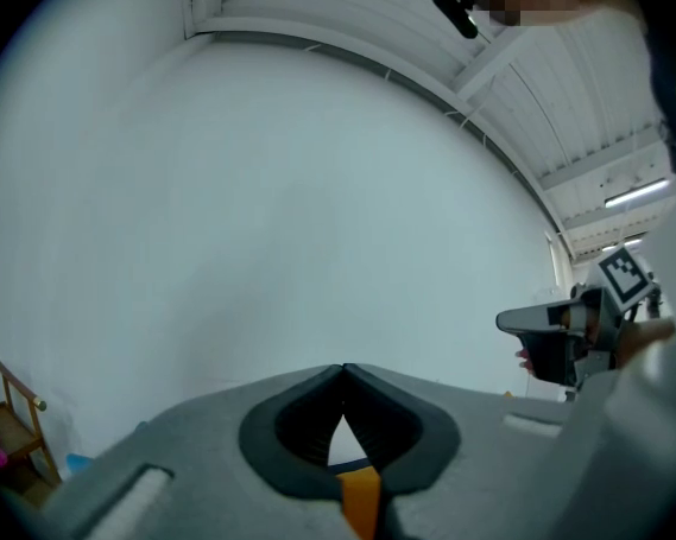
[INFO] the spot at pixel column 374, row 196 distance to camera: 608 mm
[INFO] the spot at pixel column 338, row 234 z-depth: 528 mm
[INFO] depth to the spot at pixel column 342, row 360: 455 mm
